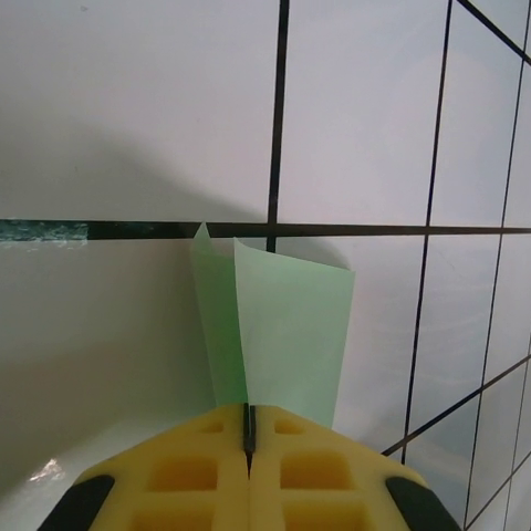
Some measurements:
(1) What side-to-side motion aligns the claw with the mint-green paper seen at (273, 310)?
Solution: Approximately 0.7 centimeters to the right.
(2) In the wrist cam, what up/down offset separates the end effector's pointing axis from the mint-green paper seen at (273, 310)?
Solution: Move 0.7 centimeters up.
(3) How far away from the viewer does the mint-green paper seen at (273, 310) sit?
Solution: 12.4 centimeters.
